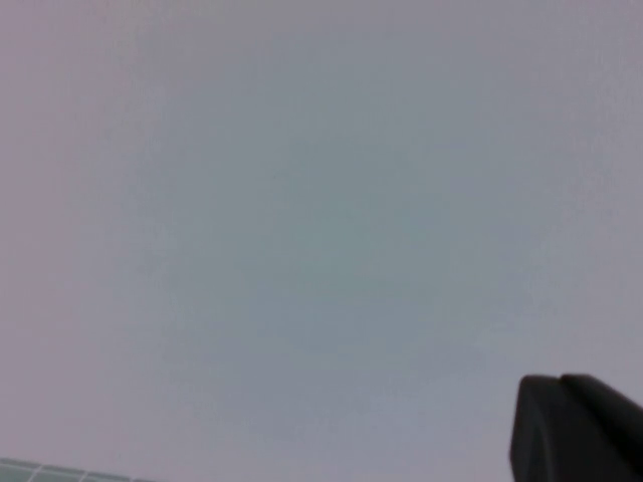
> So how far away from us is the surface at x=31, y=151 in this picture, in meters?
about 0.461 meters
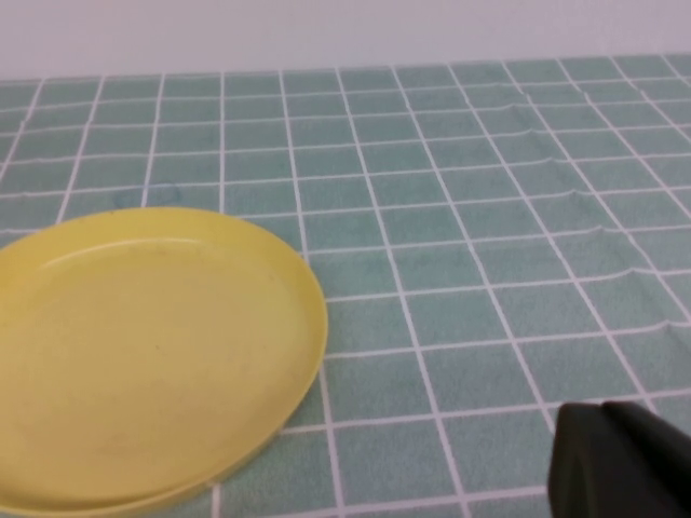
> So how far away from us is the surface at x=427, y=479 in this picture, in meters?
about 0.253 meters
